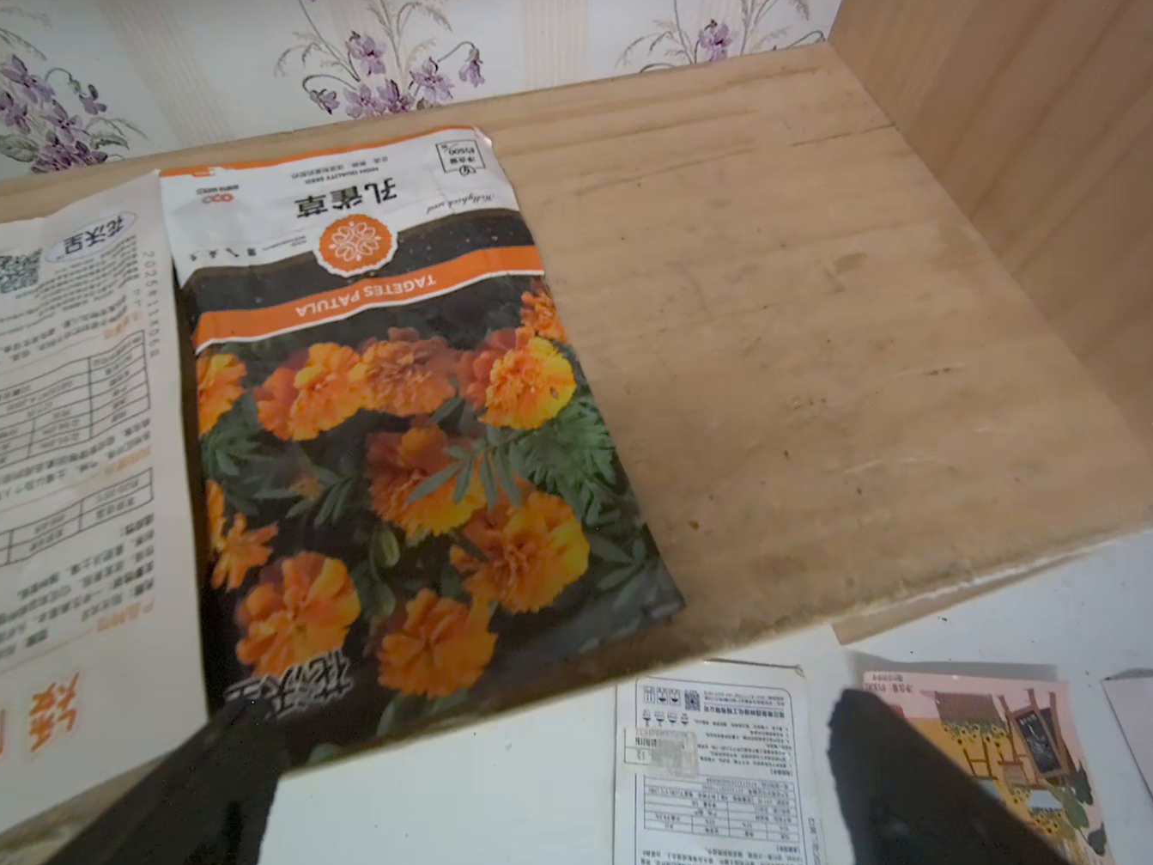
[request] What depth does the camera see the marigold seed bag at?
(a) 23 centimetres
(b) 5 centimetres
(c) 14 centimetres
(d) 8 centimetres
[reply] (c) 14 centimetres
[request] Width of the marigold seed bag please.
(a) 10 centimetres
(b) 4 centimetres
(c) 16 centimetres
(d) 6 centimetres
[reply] (a) 10 centimetres
